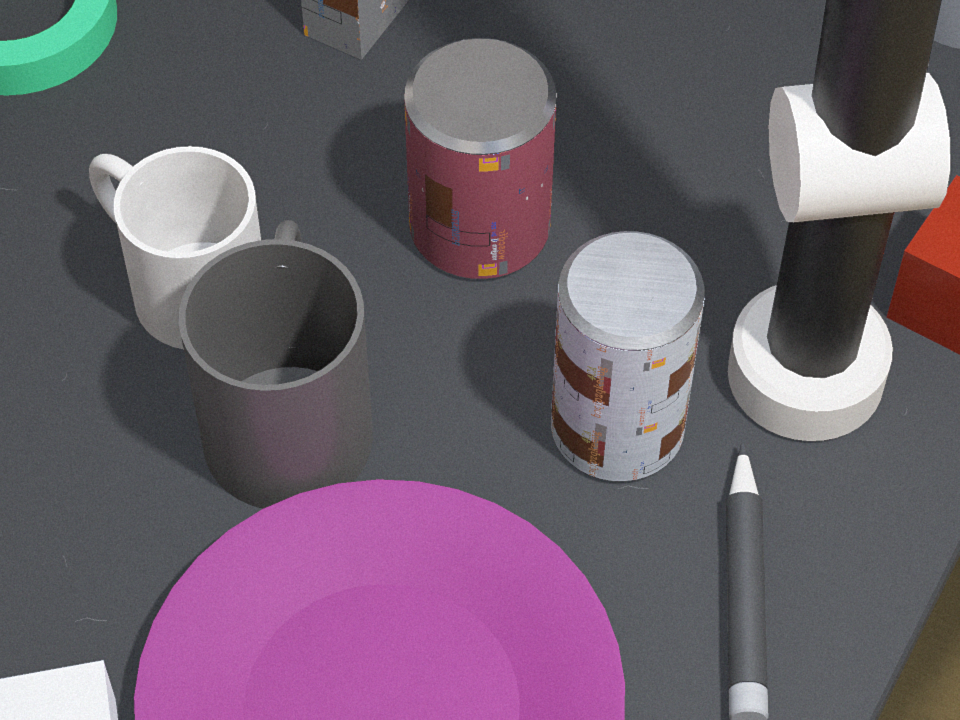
Operator: Find the depth of the can at x=624, y=354. Answer in millimetres.
Robot: 976 millimeters
Operator: Tell me if the mug at x=271, y=340 would slide into a 200 millimeters opening without touching the sides.
Robot: yes
Operator: What length does the mug at x=271, y=340 have in millimetres?
Robot: 122 millimeters
Operator: narrower than 100 millimeters, the can at x=624, y=354?
Robot: yes
